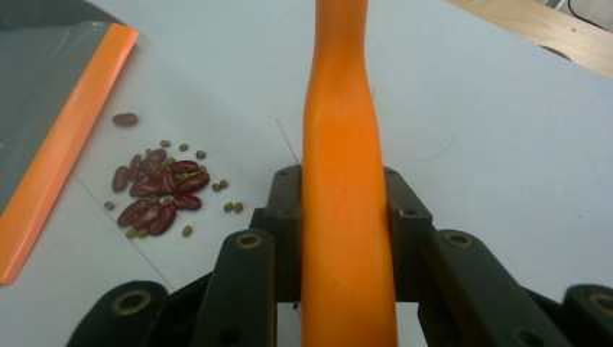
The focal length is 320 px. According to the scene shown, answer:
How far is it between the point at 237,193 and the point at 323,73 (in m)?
0.090

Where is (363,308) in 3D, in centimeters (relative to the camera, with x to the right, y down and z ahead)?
(1.3, 3.1, 7.1)

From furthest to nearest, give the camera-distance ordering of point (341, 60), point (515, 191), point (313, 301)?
point (515, 191), point (341, 60), point (313, 301)

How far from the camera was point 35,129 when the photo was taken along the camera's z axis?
190 mm

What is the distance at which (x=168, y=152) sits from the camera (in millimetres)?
184

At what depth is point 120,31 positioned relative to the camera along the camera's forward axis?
0.703ft

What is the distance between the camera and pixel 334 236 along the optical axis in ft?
0.260

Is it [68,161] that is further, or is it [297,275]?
[68,161]

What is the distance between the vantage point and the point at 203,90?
0.685 ft

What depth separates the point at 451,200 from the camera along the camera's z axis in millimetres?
176

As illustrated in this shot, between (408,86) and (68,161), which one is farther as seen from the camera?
(408,86)

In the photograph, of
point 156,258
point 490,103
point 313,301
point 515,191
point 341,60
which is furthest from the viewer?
point 490,103

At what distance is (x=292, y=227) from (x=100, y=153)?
15.9cm

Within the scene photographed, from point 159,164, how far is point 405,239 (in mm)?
148

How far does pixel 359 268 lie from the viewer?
75 millimetres

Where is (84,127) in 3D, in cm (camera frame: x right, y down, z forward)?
(-13.0, -2.6, 18.3)

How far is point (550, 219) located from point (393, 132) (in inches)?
3.86

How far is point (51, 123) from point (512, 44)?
330 millimetres

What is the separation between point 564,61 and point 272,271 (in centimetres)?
28.7

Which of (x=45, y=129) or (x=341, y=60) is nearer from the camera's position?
(x=341, y=60)

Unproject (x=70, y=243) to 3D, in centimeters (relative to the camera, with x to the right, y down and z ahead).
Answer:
(-11.9, 3.6, 15.7)

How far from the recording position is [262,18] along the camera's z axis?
24.7 centimetres

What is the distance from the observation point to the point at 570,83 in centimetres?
22.5
